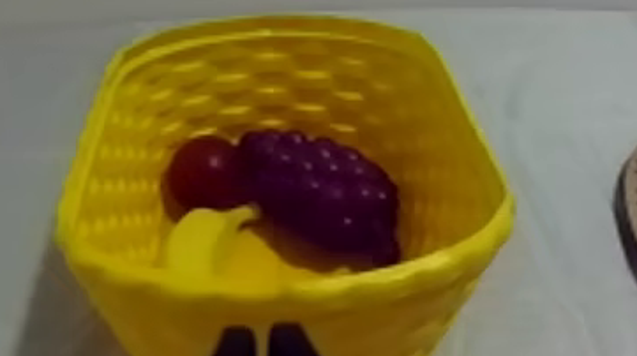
Do you think pixel column 424, row 207 or pixel column 74, row 244 is closer to the camera?
Answer: pixel column 74, row 244
i need the depth for the small red fruit at column 202, row 170
Report lengths in mm. Digits only.
Answer: 398
Which is nearer to us in this shot, the banana at column 214, row 238 or pixel column 92, row 275?
Answer: pixel column 92, row 275
Does the camera see pixel column 630, row 305 at a greater distance than pixel column 346, row 126? Reply YES or NO.
Answer: NO
Please estimate how far the banana at column 214, row 238 lies from the small red fruit at column 202, row 170. Report lengths in mm. Digits only.
Answer: 52
Pick the farther one: pixel column 196, row 348 or pixel column 122, row 99.
Answer: pixel column 122, row 99
